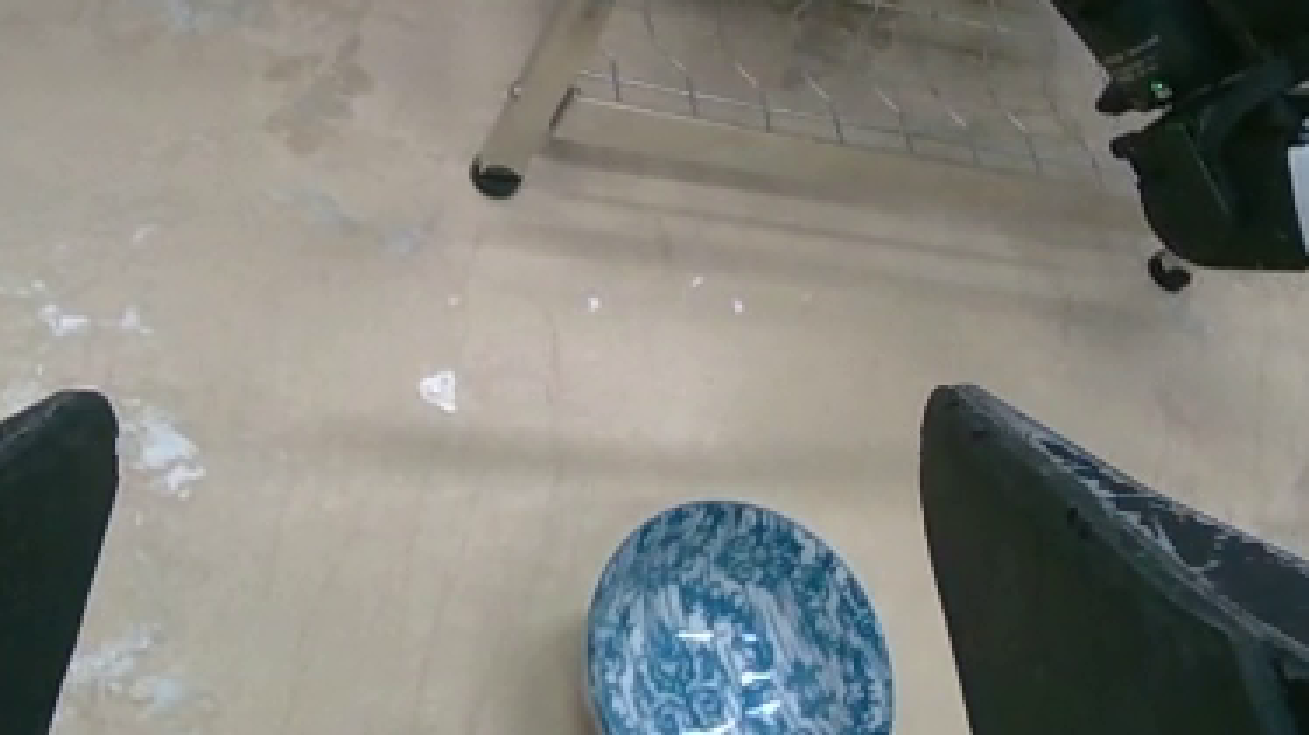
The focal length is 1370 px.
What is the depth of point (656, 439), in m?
0.58
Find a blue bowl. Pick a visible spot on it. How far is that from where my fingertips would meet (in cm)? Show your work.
Where the fingertips would meet: pixel (515, 416), depth ≈ 14.8 cm
Blue bowl: pixel (740, 673), depth ≈ 52.0 cm
Ahead = object depth - fingertip depth = 52.0 - 14.8 = 37.2 cm
Right of the fingertips ≈ 6.5 cm
Down from the fingertips ≈ 16.2 cm
Distance = √(ahead² + right² + down²) = √(37.2² + 6.5² + 16.2²) = 41.1 cm
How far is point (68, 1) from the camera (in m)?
0.59
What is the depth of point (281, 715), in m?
0.47
